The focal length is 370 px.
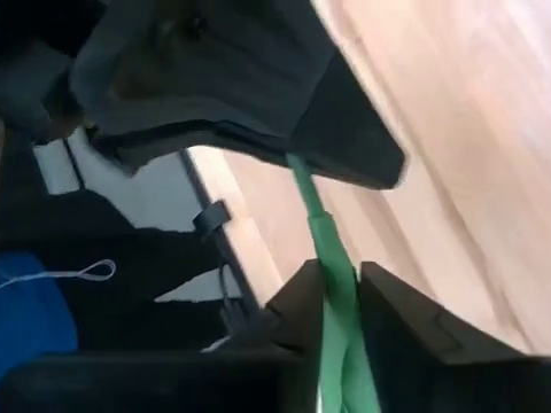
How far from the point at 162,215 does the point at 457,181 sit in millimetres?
355

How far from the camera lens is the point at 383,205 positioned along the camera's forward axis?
0.305 metres

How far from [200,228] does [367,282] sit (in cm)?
36.7

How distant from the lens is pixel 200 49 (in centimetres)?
8.3

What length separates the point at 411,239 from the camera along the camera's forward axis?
29.5 centimetres

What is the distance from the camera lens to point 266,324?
0.215ft

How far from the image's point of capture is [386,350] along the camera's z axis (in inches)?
2.98

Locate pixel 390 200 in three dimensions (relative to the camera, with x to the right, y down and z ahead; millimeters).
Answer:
(97, -5, 301)

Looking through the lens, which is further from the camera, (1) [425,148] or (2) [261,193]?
(2) [261,193]

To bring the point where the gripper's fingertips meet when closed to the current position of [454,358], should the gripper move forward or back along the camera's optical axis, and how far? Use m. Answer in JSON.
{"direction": "back", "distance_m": 0.055}

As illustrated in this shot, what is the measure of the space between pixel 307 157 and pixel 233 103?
0.025 metres

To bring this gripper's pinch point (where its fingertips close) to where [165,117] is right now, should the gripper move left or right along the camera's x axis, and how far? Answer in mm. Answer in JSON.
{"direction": "left", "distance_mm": 45}

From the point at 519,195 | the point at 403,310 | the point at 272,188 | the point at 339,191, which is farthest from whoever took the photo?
the point at 272,188

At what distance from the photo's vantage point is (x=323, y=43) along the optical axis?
90 millimetres

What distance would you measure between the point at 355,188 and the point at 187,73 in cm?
25.4

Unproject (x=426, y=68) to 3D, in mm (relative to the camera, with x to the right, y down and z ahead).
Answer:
(115, -106, 271)

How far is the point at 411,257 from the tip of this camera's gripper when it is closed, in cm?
21.2

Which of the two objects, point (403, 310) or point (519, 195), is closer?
point (403, 310)

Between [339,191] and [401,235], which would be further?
[339,191]

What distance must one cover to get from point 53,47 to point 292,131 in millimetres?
59

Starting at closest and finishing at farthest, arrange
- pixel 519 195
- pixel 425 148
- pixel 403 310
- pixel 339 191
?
1. pixel 403 310
2. pixel 519 195
3. pixel 425 148
4. pixel 339 191

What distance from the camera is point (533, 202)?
0.240 metres

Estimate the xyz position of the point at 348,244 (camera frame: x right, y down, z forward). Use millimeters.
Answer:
(67, 35, 330)

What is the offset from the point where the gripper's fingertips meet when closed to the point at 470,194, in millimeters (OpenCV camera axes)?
(126, -28, 156)

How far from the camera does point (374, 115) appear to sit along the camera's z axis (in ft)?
0.320

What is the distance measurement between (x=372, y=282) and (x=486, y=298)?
9.17 inches

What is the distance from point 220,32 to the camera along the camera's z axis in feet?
0.275
